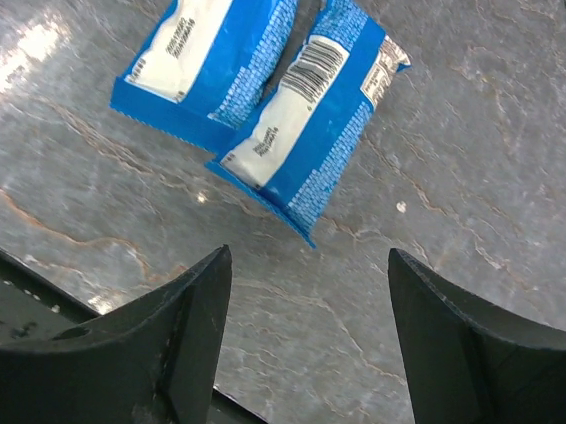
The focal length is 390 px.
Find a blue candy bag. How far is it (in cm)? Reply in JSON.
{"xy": [197, 76], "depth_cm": 16.1}
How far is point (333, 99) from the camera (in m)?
0.181
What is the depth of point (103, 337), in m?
0.070
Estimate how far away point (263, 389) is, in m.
0.224
